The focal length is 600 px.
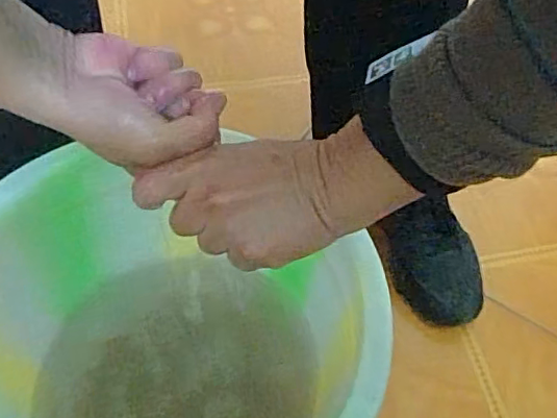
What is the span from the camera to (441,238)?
0.691 metres

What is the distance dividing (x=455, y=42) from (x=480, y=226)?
1.842 ft

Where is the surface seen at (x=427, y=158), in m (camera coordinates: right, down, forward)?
(0.073, -0.025, 0.287)

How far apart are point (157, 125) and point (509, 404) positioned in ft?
1.689

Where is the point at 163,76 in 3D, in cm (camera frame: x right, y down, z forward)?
(-7.1, -8.3, 37.5)

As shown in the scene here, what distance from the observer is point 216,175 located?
1.159 feet

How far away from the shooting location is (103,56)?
356mm

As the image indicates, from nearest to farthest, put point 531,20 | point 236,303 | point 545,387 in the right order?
point 531,20 → point 236,303 → point 545,387

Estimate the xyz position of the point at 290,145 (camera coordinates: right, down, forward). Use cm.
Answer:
(0.8, -3.9, 36.1)

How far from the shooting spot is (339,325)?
18.50 inches

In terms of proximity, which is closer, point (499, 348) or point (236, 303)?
point (236, 303)

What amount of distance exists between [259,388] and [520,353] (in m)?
0.332

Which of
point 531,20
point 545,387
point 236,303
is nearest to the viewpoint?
point 531,20

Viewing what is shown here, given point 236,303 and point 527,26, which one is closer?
point 527,26

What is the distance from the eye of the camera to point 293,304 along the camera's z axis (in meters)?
0.564

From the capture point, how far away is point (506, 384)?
0.668m

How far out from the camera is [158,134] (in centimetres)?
35.2

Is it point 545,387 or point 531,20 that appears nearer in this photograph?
point 531,20

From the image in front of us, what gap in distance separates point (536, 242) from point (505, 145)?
570 millimetres

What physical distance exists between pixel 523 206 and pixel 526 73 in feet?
1.963

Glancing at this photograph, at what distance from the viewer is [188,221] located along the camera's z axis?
1.258ft

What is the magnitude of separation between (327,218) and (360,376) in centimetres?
11.1

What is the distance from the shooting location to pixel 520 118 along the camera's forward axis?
24.5 cm
